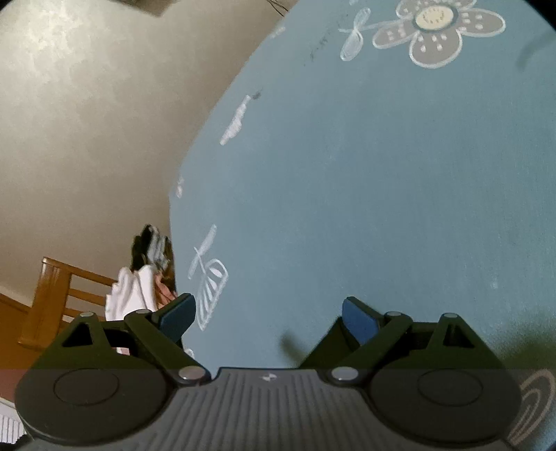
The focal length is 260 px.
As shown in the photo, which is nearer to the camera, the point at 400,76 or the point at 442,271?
the point at 442,271

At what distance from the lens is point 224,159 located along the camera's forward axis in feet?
1.728

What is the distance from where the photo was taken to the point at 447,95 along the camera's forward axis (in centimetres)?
15.7

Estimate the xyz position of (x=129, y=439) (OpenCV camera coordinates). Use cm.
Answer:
(-2.6, 3.7, 3.1)

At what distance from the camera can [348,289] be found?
192 millimetres

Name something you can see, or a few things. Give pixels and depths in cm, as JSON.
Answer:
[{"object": "bare bedsheet", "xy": [364, 173], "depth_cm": 21.5}]

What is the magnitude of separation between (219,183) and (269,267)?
0.278 metres

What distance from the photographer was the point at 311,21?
1.460 ft

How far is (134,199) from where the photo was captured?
4.891 feet

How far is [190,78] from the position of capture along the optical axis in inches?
47.24

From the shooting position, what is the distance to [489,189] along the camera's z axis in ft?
0.395

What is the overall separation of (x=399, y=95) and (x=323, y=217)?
146 mm

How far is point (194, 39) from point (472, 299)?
62.30 inches

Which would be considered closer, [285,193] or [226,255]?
[285,193]

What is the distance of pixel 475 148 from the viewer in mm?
133

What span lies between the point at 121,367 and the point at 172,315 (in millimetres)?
45

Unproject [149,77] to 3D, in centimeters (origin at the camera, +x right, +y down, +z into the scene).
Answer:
(-67.6, -89.1, 111.6)

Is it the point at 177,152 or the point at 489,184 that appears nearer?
the point at 489,184
